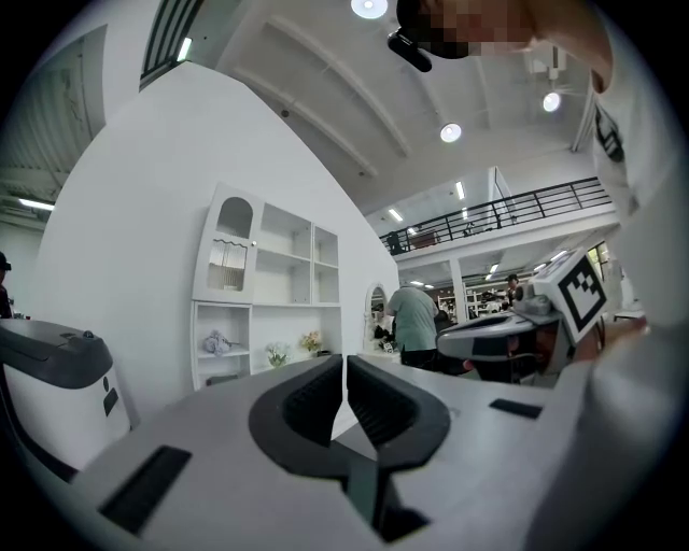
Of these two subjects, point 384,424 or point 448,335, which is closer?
point 384,424

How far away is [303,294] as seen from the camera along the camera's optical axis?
1.16 meters

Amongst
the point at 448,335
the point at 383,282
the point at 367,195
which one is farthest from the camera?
the point at 367,195

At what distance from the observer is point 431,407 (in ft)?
0.15

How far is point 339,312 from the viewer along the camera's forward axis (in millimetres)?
1297

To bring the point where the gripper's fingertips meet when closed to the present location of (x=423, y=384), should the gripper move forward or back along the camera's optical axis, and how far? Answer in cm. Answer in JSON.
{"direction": "back", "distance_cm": 4.8}

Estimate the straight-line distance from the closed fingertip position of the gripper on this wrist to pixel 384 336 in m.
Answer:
2.01

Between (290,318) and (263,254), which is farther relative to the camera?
(290,318)

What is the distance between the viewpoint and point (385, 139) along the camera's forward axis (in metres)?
4.15

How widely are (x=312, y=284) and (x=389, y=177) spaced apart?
5780 millimetres

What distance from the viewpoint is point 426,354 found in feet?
4.89

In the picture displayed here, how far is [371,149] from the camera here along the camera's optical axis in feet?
14.69

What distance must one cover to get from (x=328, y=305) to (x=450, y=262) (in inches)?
156.48

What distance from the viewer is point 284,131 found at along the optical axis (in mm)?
1451

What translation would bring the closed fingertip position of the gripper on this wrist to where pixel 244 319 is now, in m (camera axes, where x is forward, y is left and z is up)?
(0.716, 0.570, -0.192)

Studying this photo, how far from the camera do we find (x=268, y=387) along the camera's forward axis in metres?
0.06

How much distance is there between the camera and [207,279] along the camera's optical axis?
63.8cm

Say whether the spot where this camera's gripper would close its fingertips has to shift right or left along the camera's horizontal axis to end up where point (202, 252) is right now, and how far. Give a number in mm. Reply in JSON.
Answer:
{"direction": "left", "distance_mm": 687}

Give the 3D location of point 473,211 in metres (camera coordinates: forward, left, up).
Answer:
(3.838, -3.789, 1.895)

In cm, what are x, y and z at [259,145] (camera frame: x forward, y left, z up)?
(118.5, 78.7, 122.7)

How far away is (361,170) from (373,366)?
6.50m

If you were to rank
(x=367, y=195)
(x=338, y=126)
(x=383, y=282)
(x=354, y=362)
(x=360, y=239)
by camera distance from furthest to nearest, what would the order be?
(x=367, y=195)
(x=338, y=126)
(x=383, y=282)
(x=360, y=239)
(x=354, y=362)

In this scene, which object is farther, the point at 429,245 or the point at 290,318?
the point at 429,245

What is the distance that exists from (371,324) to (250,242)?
166.7 cm

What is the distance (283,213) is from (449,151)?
5982 millimetres

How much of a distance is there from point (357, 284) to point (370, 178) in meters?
5.30

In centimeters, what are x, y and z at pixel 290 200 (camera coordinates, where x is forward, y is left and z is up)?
(138.1, 49.4, 69.7)
